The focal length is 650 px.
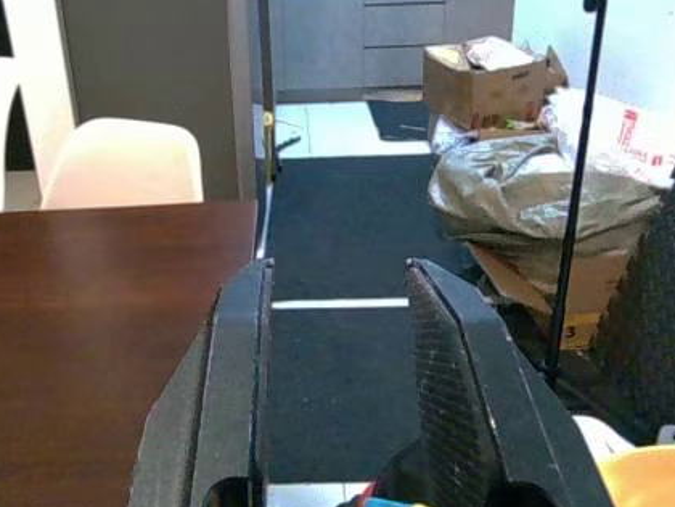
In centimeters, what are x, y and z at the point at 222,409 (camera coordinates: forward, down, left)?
(7.5, 1.7, 1.3)

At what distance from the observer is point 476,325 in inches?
3.51

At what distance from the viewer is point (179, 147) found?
82.1 centimetres

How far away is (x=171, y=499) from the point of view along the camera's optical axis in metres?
0.067

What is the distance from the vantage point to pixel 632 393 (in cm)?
125.2

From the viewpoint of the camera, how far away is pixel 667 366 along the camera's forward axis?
120.1 centimetres

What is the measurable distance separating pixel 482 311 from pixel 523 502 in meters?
0.027

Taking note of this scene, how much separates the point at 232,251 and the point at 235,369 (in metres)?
0.572

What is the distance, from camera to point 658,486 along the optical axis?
32.6 centimetres

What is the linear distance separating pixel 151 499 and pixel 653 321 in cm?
132.5

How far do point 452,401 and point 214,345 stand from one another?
31 millimetres

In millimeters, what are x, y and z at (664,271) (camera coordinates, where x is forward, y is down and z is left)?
(1258, 28, -595)

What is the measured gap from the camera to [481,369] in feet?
0.271

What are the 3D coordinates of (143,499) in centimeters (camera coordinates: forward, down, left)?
(6.8, 2.5, 2.0)

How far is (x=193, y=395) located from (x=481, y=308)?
41 millimetres

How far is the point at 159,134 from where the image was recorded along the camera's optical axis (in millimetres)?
831

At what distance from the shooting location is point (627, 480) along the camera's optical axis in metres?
0.328
